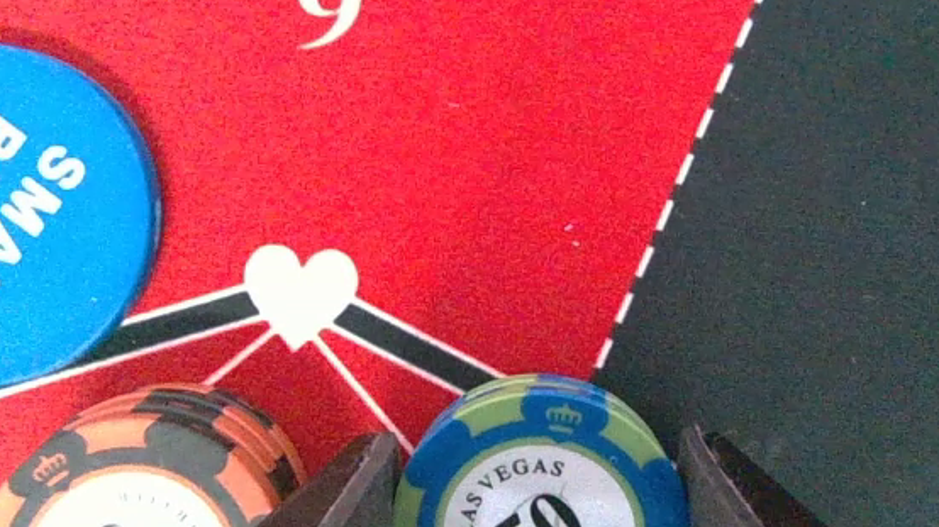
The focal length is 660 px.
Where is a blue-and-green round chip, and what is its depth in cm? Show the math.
Location: (543, 510)
Endpoints: (395, 507), (687, 507)
Apparent span = 687 - 395 = 292 px
Actual span ≈ 3.9 cm
Distance = focal length × actual span / apparent span = 660 × 3.9 / 292 = 8.8 cm
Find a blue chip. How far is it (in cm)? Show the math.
Location: (73, 182)
Endpoints: (74, 70), (74, 360)
Apparent span = 360 - 70 = 290 px
Actual span ≈ 4.2 cm
Distance = focal length × actual span / apparent span = 660 × 4.2 / 290 = 9.6 cm
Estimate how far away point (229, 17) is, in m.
0.099
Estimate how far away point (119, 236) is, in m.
0.094
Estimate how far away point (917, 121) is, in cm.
10.2
